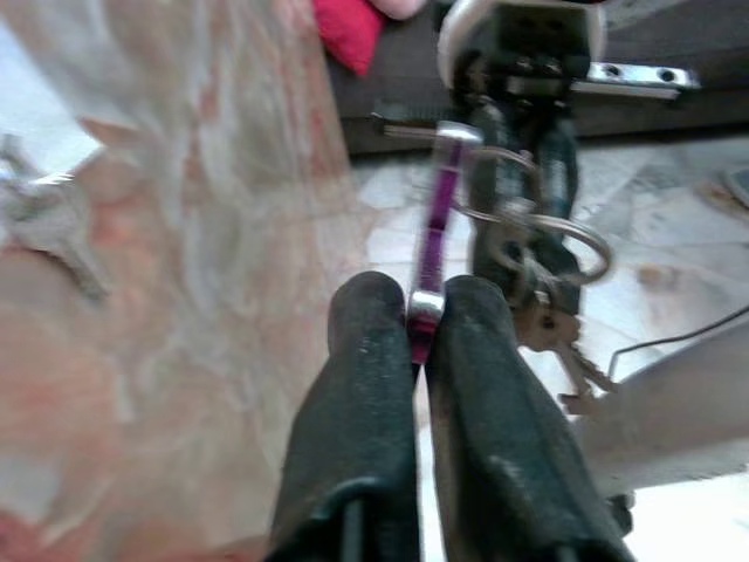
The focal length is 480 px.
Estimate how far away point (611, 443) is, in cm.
39.8
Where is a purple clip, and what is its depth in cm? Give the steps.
Position in the image: (457, 141)
Edge pixels: (411, 347), (462, 124)
Size in pixels = √((462 - 411)² + (347 - 124)²) = 229 px
Real size ≈ 4.7 cm
Depth = focal length × real size / size in pixels = 480 × 4.7 / 229 = 9.9 cm
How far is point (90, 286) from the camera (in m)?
0.189
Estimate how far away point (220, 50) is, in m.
0.370
